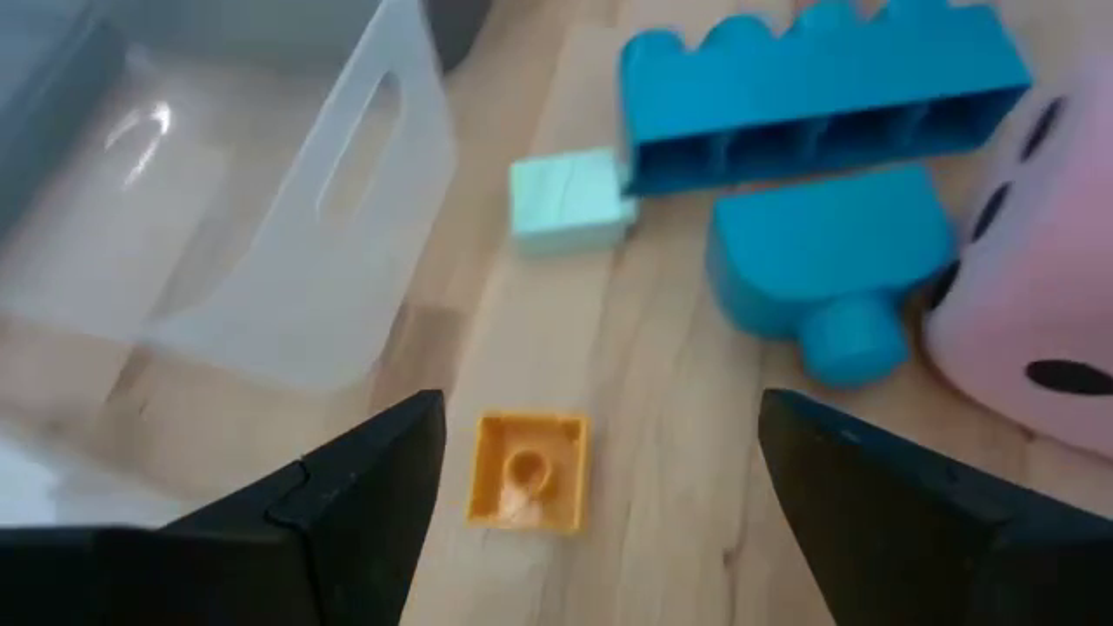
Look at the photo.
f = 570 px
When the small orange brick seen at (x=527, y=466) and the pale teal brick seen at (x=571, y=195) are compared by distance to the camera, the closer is the small orange brick.
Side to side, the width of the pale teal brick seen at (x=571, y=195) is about 40 mm.
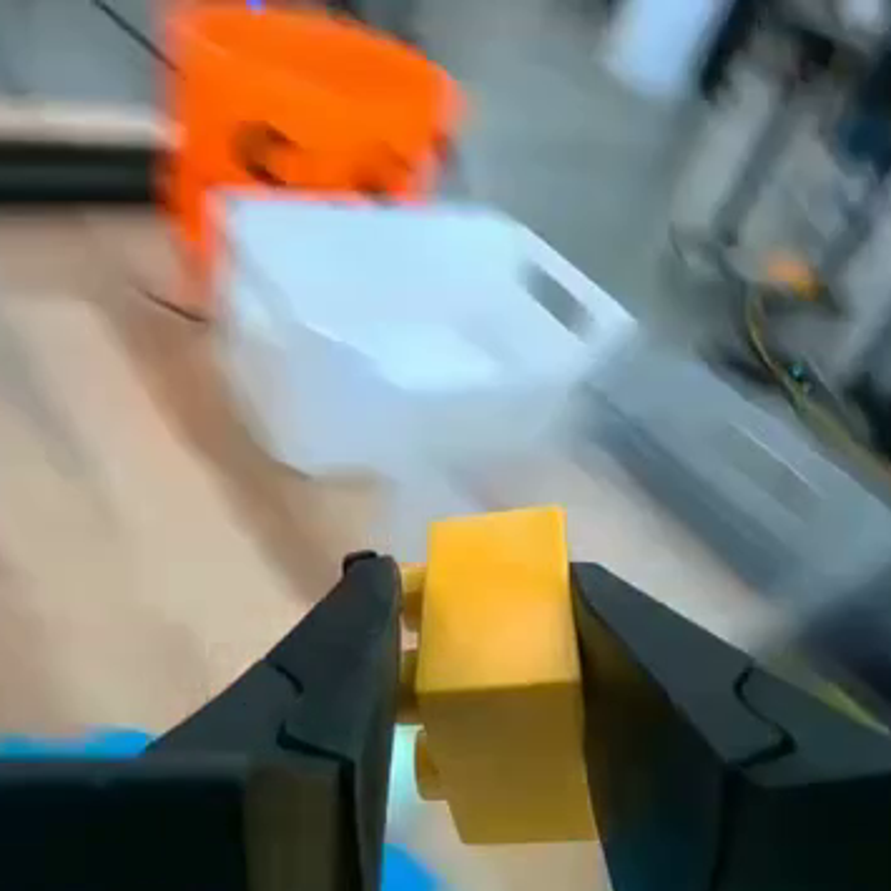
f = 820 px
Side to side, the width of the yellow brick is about 18 mm.
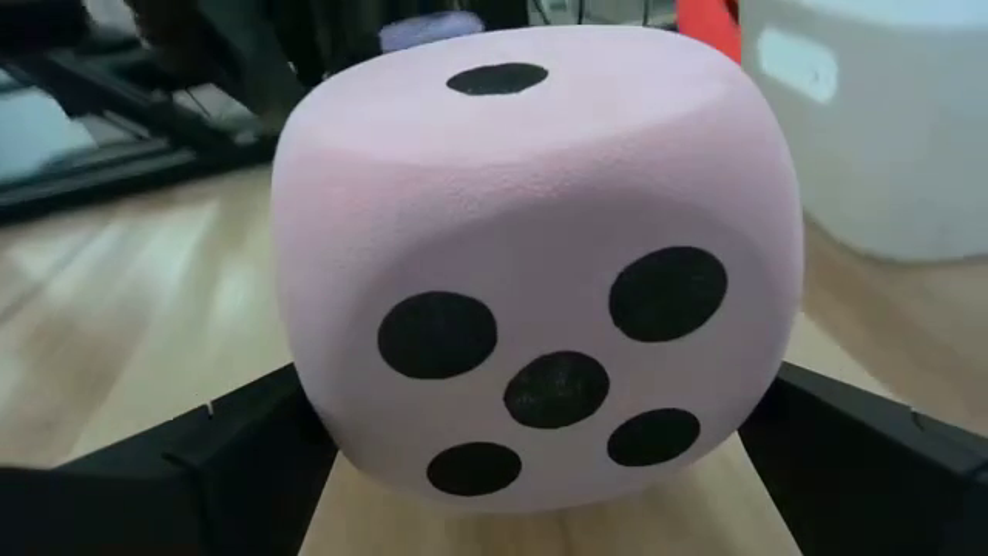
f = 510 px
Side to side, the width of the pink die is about 72 mm.
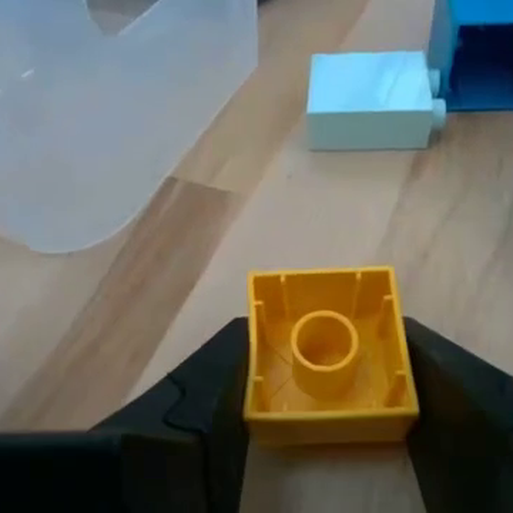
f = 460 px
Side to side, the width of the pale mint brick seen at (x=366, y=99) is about 39 mm.
